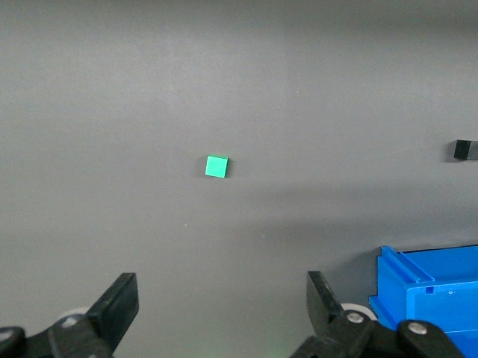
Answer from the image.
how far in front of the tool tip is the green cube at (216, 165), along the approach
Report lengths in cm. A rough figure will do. 40
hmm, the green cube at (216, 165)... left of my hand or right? left
